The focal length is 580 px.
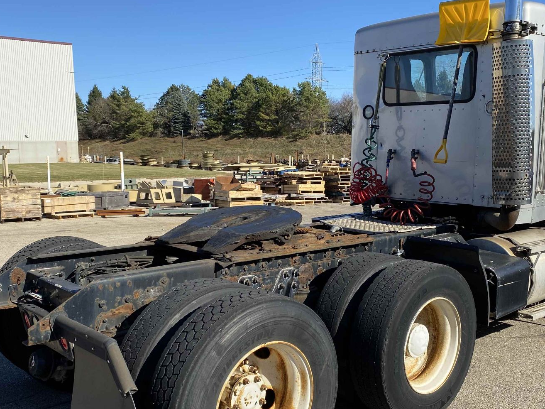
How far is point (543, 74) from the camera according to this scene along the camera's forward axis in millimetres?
5158

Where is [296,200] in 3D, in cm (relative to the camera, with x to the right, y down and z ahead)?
(83, -12, 2029)

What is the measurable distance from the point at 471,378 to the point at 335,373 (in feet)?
6.30

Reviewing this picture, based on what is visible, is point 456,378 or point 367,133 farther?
point 367,133

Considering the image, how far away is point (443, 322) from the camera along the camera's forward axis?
407cm

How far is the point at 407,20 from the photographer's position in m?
5.58

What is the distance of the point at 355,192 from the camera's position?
6.06 meters

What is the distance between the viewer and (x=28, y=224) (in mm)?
14409

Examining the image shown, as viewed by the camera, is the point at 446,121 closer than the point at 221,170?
Yes

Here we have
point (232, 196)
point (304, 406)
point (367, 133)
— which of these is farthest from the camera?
point (232, 196)

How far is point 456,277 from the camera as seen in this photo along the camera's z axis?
4.02 meters

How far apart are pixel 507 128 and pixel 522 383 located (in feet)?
6.92

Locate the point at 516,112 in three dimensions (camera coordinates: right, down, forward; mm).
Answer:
(2061, -776, 4915)

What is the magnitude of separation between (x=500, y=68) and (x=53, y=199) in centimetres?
1304

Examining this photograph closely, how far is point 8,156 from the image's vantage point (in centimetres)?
5012

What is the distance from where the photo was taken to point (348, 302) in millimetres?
3751

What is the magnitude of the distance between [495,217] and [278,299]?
3.10 meters

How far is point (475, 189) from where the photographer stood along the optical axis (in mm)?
5292

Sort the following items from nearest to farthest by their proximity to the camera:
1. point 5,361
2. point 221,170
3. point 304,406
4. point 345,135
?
point 304,406
point 5,361
point 221,170
point 345,135

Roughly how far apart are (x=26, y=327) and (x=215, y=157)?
60.3 meters

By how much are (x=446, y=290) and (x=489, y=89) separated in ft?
6.87

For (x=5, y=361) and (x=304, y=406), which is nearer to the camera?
(x=304, y=406)

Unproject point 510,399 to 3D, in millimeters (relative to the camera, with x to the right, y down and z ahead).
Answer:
(1751, 1435, 4176)
